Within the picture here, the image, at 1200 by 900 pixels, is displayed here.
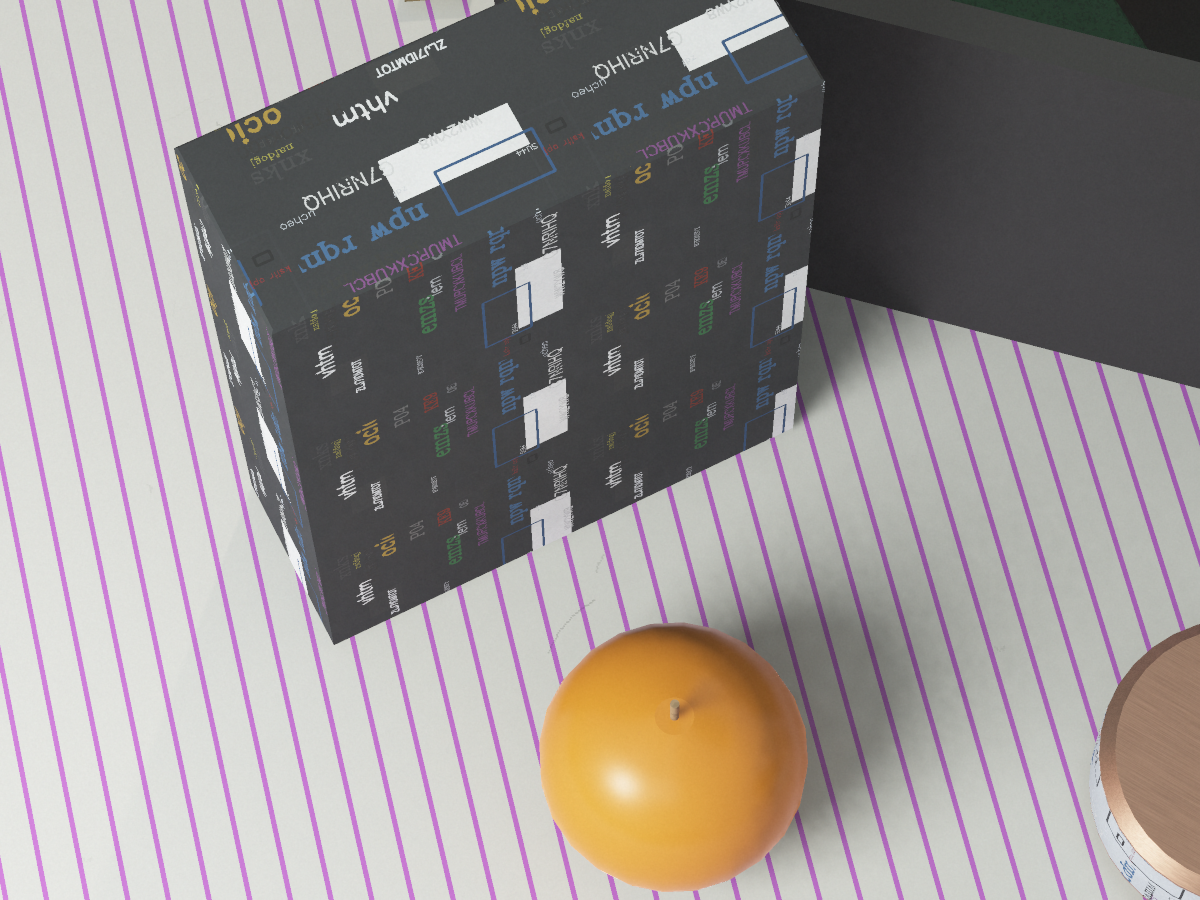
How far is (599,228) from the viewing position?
3.251 ft

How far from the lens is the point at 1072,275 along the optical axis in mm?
1140

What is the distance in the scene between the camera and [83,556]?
1.165 meters

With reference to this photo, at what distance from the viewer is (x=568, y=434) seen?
3.604ft

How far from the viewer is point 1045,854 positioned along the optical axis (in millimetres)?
1127

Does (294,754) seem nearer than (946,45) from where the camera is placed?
No

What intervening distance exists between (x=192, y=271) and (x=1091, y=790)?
313 millimetres

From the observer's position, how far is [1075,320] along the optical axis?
3.825 feet

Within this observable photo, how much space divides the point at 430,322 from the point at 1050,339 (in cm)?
26.0

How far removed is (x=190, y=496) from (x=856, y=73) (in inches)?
9.67

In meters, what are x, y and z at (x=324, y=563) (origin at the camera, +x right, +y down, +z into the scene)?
(-0.076, 0.031, 1.095)

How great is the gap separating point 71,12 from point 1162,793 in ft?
1.377

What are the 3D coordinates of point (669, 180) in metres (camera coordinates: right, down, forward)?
(0.017, -0.067, 0.986)

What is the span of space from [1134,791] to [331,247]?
0.954ft

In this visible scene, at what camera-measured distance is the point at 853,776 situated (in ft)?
3.729

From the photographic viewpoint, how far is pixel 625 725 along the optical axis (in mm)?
1072

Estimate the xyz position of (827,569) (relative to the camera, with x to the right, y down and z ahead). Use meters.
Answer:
(0.067, 0.035, 1.161)

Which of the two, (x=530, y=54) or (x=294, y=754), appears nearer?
(x=530, y=54)

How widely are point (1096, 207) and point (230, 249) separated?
266 mm

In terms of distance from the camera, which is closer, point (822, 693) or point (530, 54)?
point (530, 54)

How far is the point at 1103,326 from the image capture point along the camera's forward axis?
116.4 centimetres
